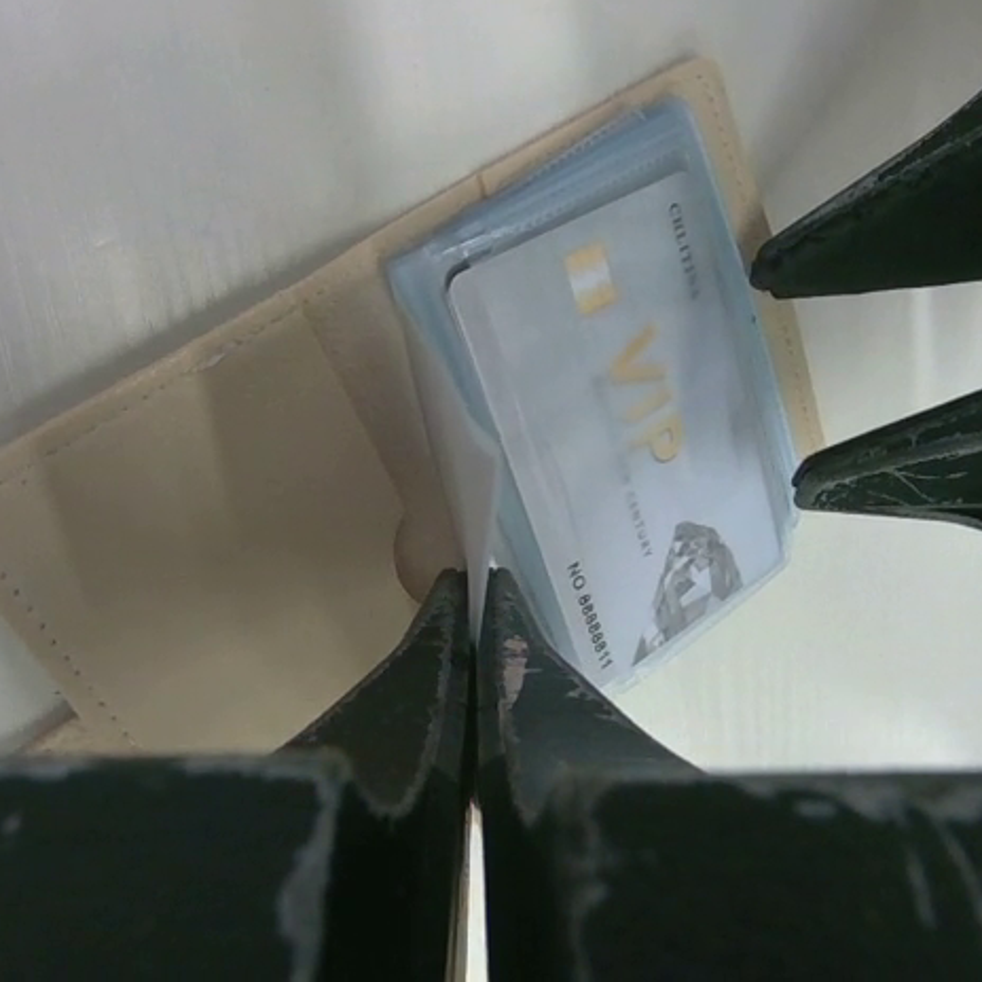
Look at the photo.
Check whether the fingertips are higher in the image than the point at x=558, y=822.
yes
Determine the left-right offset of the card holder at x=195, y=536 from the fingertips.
4.4 cm to the left
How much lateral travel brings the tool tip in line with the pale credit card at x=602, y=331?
2.3 cm to the right
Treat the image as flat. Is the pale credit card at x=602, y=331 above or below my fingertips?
above
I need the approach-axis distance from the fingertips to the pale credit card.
4.4 cm
